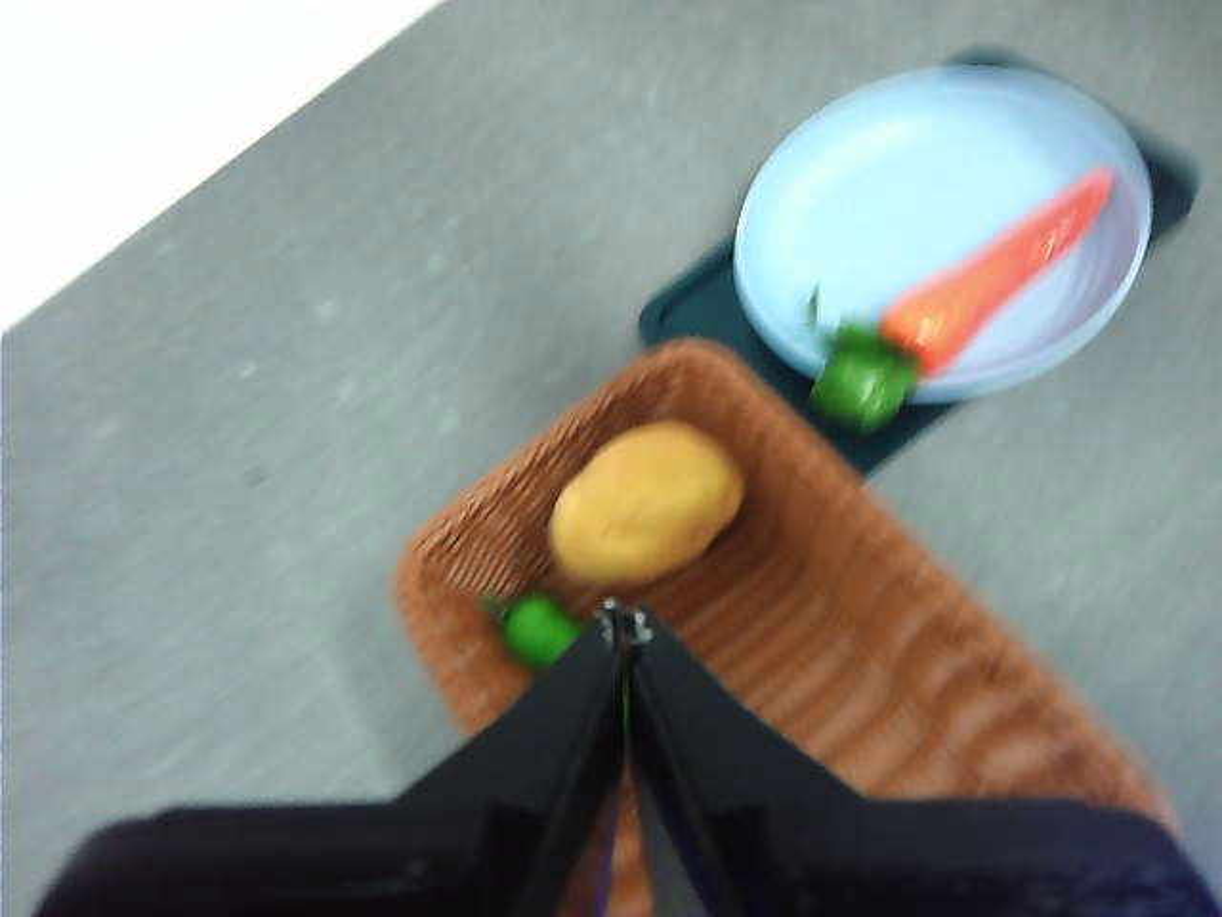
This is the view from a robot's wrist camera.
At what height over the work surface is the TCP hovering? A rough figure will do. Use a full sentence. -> The fingertips are 0.29 m off the work surface.
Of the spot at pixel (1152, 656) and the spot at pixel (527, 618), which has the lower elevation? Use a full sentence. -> Of the spot at pixel (1152, 656) and the spot at pixel (527, 618), the spot at pixel (1152, 656) is lower.
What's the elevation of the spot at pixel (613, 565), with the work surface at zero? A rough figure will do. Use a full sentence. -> Measured up from the work surface, the spot at pixel (613, 565) is at 0.06 m.
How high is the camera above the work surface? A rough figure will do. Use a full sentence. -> The lens's height over the work surface is 0.41 m.
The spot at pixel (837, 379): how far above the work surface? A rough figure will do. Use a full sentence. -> The spot at pixel (837, 379) is 0.03 m above the work surface.
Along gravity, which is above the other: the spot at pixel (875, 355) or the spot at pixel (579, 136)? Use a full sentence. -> Of the spot at pixel (875, 355) and the spot at pixel (579, 136), the spot at pixel (875, 355) is higher.
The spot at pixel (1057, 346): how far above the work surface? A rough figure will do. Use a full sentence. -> Measured up from the work surface, the spot at pixel (1057, 346) is at 0.02 m.
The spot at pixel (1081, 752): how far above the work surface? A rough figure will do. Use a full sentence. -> Relative to the work surface, the height of the spot at pixel (1081, 752) is 0.06 m.
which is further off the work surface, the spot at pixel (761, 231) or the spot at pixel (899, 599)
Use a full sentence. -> The one that's higher is the spot at pixel (899, 599).
